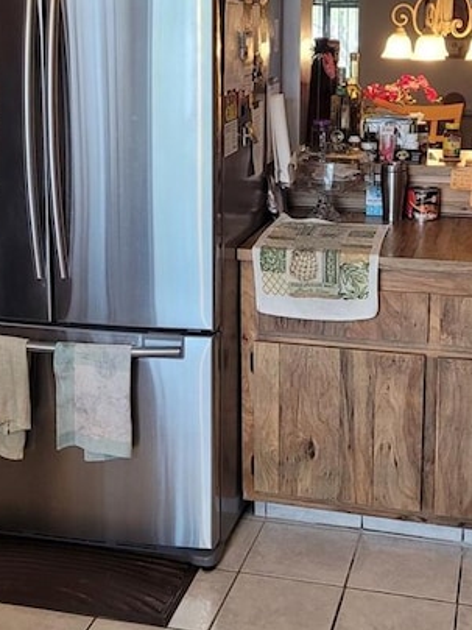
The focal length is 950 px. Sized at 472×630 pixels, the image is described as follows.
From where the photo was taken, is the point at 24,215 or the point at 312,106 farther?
the point at 312,106

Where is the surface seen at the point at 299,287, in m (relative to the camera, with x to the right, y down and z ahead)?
(0.18, -0.08, 2.65)

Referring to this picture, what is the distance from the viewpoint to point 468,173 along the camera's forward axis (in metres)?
3.04

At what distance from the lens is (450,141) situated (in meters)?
3.32

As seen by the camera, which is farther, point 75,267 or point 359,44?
point 359,44

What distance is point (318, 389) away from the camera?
2.76 meters

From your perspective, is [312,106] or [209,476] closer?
[209,476]

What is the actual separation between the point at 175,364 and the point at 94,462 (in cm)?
39

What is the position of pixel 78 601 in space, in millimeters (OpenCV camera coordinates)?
(-415, 753, 2613)

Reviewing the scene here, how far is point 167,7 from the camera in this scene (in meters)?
2.37

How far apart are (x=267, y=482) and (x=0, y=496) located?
2.58 ft

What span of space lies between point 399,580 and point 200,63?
1.51 meters

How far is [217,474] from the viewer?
8.89ft

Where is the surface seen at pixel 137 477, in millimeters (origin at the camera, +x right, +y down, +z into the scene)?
(-275, 455, 2743)

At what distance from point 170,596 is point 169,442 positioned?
15.9 inches

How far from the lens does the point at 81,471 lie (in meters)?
2.78

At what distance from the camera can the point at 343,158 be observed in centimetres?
324

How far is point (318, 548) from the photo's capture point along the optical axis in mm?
2852

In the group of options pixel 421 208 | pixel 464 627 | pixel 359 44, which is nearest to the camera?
pixel 464 627

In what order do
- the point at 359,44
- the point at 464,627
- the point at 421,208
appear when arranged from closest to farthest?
the point at 464,627
the point at 421,208
the point at 359,44

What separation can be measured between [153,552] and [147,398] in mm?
471

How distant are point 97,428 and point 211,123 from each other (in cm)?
90

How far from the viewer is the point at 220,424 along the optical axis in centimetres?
271
